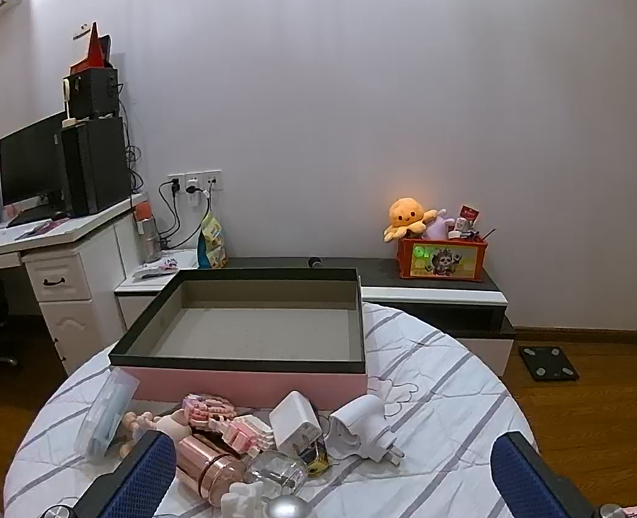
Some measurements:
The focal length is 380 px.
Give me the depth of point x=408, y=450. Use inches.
11.9 in
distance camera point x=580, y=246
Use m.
1.497 m
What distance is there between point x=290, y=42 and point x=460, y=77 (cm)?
67.0 cm
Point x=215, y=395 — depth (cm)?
36.5 cm
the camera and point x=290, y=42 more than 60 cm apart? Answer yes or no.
yes
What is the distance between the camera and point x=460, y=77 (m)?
1.318 m
